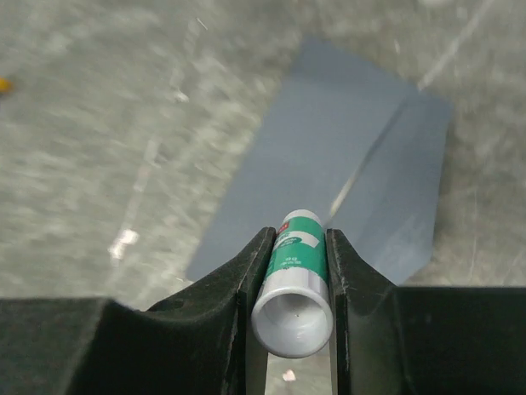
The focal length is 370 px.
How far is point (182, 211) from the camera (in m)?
0.31
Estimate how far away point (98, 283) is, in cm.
31.4
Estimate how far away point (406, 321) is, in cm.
3.6
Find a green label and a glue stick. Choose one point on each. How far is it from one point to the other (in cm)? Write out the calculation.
Green label: at (299, 249), depth ~ 11.2 cm
Glue stick: at (291, 316), depth ~ 9.4 cm
Gap across the image ~ 1.4 cm
Depth gap = 11.2 - 9.4 = 1.8 cm
Total distance = sqrt(gap across the image**2 + depth gap**2) = sqrt(1.4**2 + 1.8**2) = 2.3 cm
